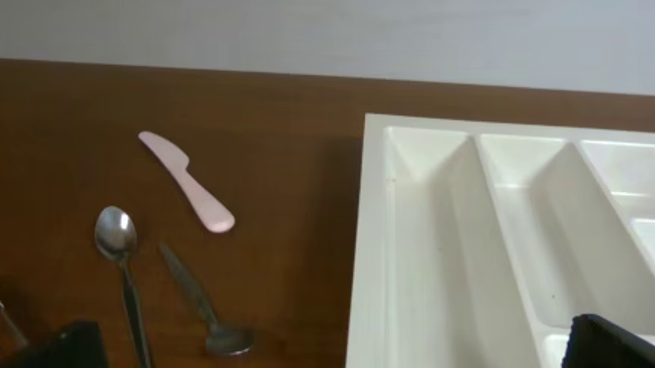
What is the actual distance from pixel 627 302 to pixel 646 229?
0.225ft

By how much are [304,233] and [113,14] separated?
1.402 ft

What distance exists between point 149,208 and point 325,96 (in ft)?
0.849

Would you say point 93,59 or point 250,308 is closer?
point 250,308

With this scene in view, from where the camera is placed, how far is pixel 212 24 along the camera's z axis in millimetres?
608

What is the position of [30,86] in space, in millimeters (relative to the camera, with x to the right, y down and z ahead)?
(-355, -117, 586)

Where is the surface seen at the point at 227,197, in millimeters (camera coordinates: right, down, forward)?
(-83, 11, 410)

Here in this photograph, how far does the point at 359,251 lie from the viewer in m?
0.283

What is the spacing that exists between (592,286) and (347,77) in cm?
39.4

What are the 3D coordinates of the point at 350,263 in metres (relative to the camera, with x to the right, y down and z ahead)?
(0.017, 0.057, 0.350)

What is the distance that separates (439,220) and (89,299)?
25.9 cm

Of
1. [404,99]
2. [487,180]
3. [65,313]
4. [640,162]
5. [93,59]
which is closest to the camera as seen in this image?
[65,313]

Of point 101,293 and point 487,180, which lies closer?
point 101,293

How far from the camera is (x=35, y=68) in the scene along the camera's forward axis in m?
0.629

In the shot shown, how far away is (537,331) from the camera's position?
0.245 metres

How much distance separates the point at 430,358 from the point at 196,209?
0.694ft

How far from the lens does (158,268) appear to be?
1.125 ft

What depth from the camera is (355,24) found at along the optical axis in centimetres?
59.1

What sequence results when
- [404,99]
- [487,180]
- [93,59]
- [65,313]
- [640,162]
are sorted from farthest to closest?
1. [93,59]
2. [404,99]
3. [640,162]
4. [487,180]
5. [65,313]

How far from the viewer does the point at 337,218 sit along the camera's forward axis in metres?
0.389

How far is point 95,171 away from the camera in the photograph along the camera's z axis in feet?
1.436

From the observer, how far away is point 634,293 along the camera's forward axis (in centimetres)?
28.5

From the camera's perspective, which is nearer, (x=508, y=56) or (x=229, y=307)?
(x=229, y=307)
